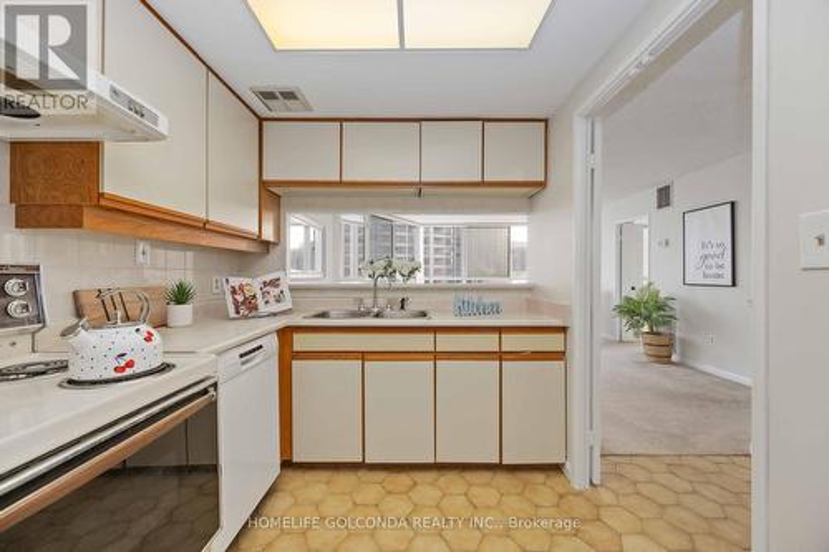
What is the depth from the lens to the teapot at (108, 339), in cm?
102.0
